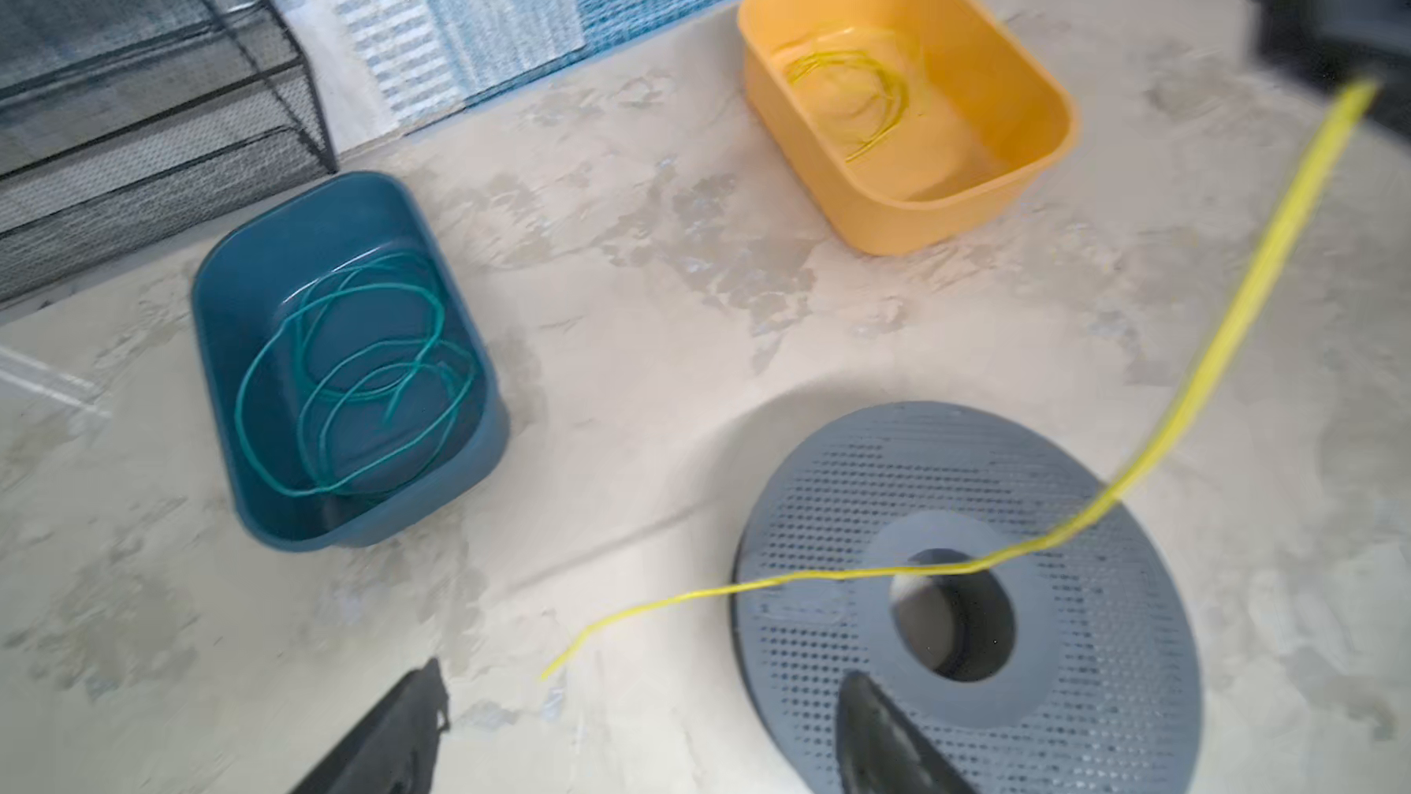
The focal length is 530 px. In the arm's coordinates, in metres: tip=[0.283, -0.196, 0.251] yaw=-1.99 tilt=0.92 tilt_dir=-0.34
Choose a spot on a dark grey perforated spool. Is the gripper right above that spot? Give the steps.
Dark grey perforated spool: at (1070, 734)
Where the gripper would land: (674, 684)
Offset right in the picture: about 0.169 m
Offset up in the picture: about -0.019 m
Picture right, in the arm's axes = (cos(yaw), sin(yaw)) = (cos(-1.99), sin(-1.99)) = (-0.407, -0.913)
Picture up, in the arm's axes = (-sin(yaw), cos(yaw)) = (0.913, -0.407)
Move = offset right * picture right + offset up * picture up = 0.169 * (-0.407, -0.913) + (-0.019) * (0.913, -0.407) = (-0.086, -0.147) m
Target = tip + move = (0.283, -0.196) + (-0.086, -0.147) = (0.197, -0.343) m
Distance to move = sqrt((-0.086)^2 + (-0.147)^2) = 0.170 m
Lined up (within 0.02 m)? 0.170 >= 0.02, so no
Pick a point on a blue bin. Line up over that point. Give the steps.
Blue bin: at (355, 221)
Where the gripper would land: (674, 684)
Offset right in the picture: about -0.234 m
Offset up in the picture: about 0.305 m
Picture right, in the arm's axes = (cos(yaw), sin(yaw)) = (cos(-1.99), sin(-1.99)) = (-0.407, -0.913)
Picture up, in the arm's axes = (-sin(yaw), cos(yaw)) = (0.913, -0.407)
Move = offset right * picture right + offset up * picture up = -0.234 * (-0.407, -0.913) + 0.305 * (0.913, -0.407) = (0.374, 0.090) m
Target = tip + move = (0.283, -0.196) + (0.374, 0.090) = (0.657, -0.106) m
Distance to move = sqrt(0.374^2 + 0.090^2) = 0.385 m
Lined up to begin with (within 0.02 m)? 0.385 >= 0.02, so no
